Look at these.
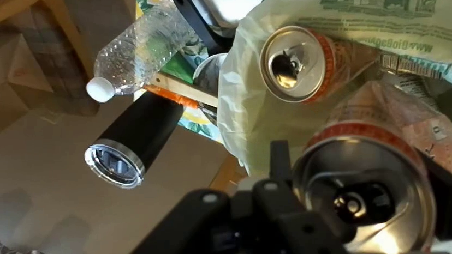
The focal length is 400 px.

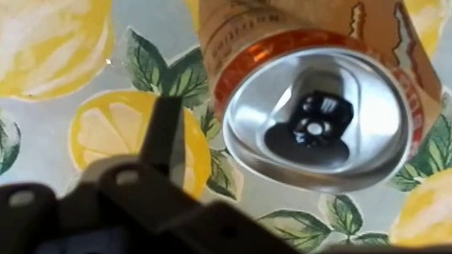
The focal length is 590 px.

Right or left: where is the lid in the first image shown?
left

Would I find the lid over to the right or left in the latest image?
right

